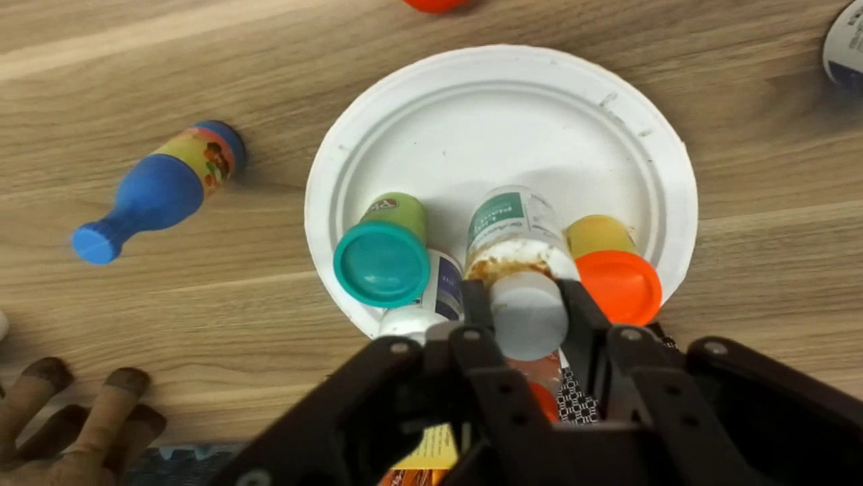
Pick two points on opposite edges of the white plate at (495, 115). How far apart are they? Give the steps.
Physical span: about 20.5 cm
Opposite edges: (306, 206), (689, 160)
Apparent span = sqrt((689 - 306)^2 + (206 - 160)^2) = 386 px
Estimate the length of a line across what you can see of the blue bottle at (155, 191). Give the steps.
Physical span: about 3.2 cm
Opposite edges: (137, 164), (177, 223)
Apparent span = sqrt((177 - 137)^2 + (223 - 164)^2) = 71 px
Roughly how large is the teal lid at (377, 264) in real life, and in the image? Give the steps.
Physical span: about 4.9 cm
Opposite edges: (334, 264), (429, 264)
Apparent span = 429 - 334 = 95 px
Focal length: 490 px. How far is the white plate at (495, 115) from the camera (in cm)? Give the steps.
Depth = focal length * physical span / apparent span = 490 * 20.5 / 386 = 26.0 cm
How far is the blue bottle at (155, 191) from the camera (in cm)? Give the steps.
Depth = focal length * physical span / apparent span = 490 * 3.2 / 71 = 22.1 cm
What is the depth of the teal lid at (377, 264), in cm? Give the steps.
Depth = focal length * physical span / apparent span = 490 * 4.9 / 95 = 25.3 cm
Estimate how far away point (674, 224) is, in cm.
26.8
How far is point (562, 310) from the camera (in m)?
0.15
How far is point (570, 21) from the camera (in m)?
0.24
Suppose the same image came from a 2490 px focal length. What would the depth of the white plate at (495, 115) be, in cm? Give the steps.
Depth = focal length * physical span / apparent span = 2490 * 20.5 / 386 = 132.2 cm
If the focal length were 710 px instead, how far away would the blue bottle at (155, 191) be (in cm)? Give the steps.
Depth = focal length * physical span / apparent span = 710 * 3.2 / 71 = 32.0 cm
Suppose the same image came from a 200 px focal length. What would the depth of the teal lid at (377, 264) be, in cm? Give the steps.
Depth = focal length * physical span / apparent span = 200 * 4.9 / 95 = 10.3 cm
